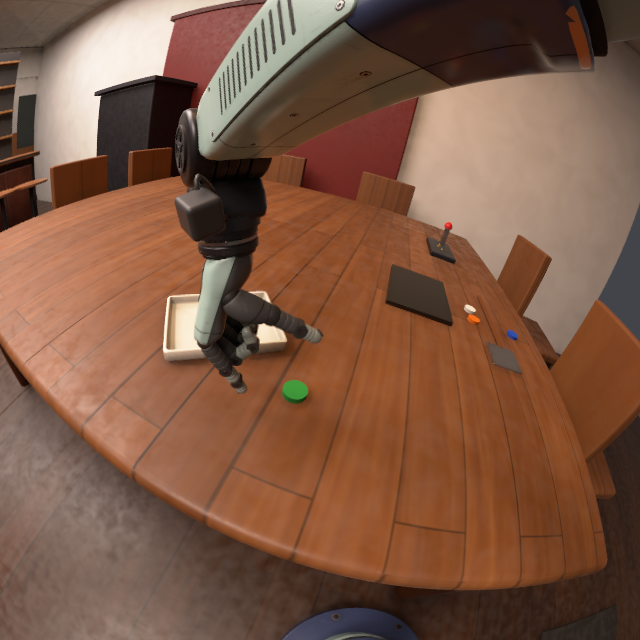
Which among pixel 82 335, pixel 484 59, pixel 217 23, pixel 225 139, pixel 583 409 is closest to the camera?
pixel 484 59

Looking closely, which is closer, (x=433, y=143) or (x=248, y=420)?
(x=248, y=420)

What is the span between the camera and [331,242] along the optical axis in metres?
0.965

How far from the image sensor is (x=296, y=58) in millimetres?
66

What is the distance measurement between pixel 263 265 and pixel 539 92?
2.572 metres

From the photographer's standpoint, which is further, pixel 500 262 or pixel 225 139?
pixel 500 262

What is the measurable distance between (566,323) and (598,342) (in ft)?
7.371

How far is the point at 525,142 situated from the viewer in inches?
59.40

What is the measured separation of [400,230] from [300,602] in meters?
1.644

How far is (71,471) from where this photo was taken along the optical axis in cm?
68.6

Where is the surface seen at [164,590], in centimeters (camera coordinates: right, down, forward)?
(-48.7, 84.8, 49.4)

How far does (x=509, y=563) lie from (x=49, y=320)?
0.846 meters

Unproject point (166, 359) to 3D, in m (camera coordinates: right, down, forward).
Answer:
(-0.233, 0.060, 0.384)

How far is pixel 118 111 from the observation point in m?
1.637

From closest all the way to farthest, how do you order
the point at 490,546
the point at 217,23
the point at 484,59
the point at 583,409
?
the point at 484,59 → the point at 490,546 → the point at 583,409 → the point at 217,23

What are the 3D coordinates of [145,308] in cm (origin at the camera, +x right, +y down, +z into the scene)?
(-33.7, -2.2, 47.4)

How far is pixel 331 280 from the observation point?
2.351ft

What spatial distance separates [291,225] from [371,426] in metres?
0.863

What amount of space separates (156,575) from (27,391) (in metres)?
1.102

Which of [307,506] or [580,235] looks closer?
[307,506]

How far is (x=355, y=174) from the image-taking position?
6.645 feet

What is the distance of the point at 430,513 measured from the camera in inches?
10.67

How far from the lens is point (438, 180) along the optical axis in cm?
192.6
